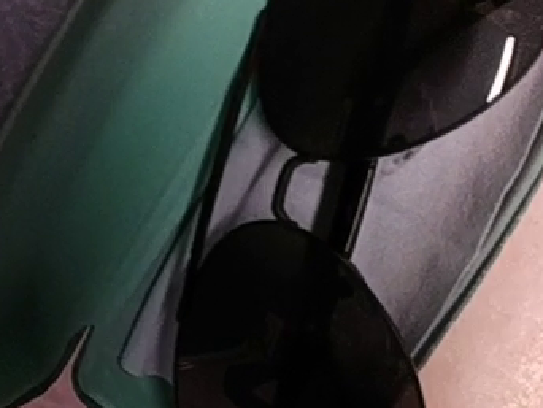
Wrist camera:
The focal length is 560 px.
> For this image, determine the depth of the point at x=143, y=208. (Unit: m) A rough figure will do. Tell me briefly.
The point at x=143, y=208 lies at roughly 0.12 metres from the camera.
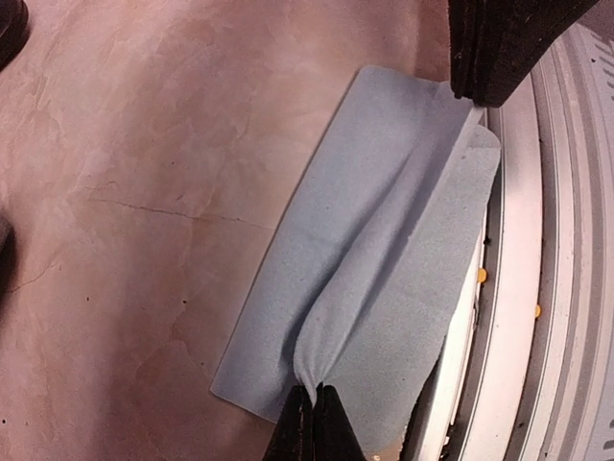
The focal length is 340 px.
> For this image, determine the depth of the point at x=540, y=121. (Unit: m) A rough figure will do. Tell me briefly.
The point at x=540, y=121 lies at roughly 0.13 metres from the camera.
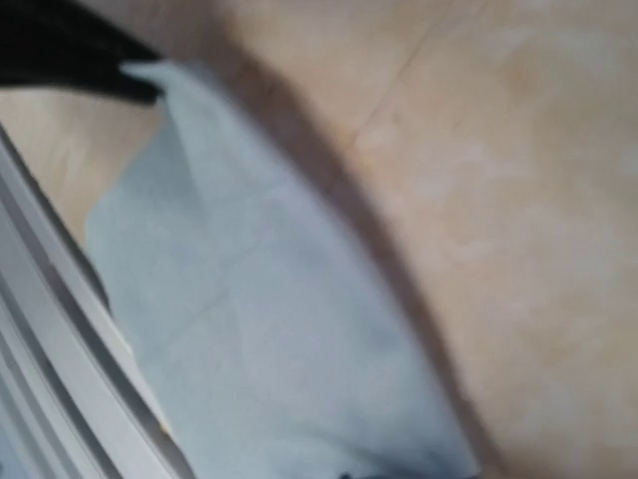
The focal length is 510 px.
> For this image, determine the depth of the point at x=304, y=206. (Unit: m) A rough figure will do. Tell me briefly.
The point at x=304, y=206 lies at roughly 0.13 metres from the camera.
